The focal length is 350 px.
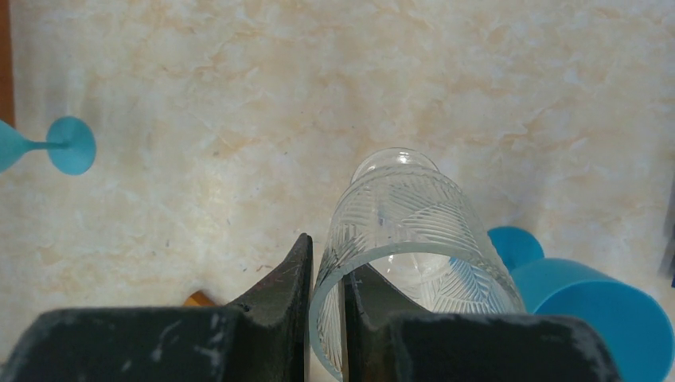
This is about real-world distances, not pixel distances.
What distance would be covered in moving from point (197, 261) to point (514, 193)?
1.241 feet

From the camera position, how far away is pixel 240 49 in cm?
38.9

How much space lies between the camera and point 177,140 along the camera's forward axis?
41.7 centimetres

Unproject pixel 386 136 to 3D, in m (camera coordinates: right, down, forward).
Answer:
(0.052, -0.061, 0.371)

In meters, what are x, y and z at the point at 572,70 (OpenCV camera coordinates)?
(0.229, -0.120, 0.331)

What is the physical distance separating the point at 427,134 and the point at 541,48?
0.14m

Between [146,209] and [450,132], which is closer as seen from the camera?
[450,132]

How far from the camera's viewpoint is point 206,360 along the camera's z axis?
0.03 meters

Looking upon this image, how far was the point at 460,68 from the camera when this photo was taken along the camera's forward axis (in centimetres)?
35.0

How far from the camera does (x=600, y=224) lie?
0.34 m

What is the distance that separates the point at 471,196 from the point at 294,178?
7.65 inches

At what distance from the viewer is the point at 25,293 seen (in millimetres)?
489

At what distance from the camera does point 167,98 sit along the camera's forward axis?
1.353 ft

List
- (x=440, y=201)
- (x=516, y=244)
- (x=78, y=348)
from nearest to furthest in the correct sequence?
(x=78, y=348) → (x=440, y=201) → (x=516, y=244)

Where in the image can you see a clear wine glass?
[406,215]

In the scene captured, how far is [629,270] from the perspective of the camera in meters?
0.34

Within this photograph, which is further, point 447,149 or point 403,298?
point 447,149

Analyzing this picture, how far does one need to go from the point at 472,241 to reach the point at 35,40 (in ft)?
1.90
